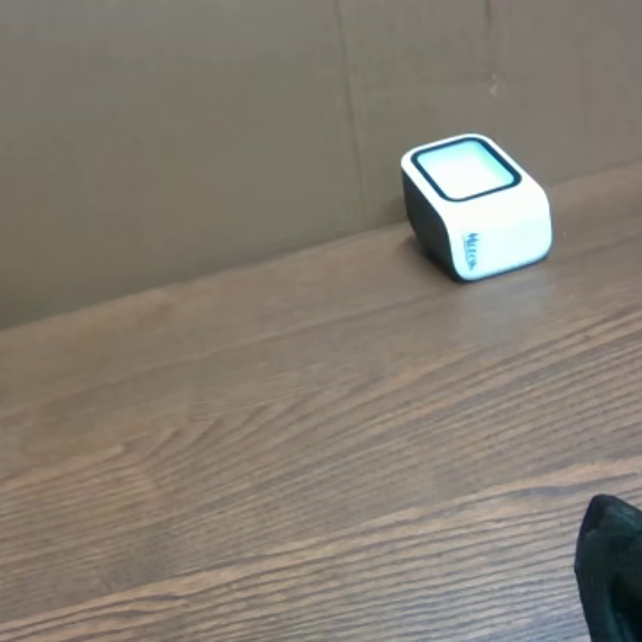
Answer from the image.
- Which way does the white barcode scanner travel if it's shoved inward, toward the photo's middle, left or right?
(1) right (2) left
- 2
- Would swinging the camera left bring the white barcode scanner closer to the middle of the image?
(1) no (2) yes
- 1
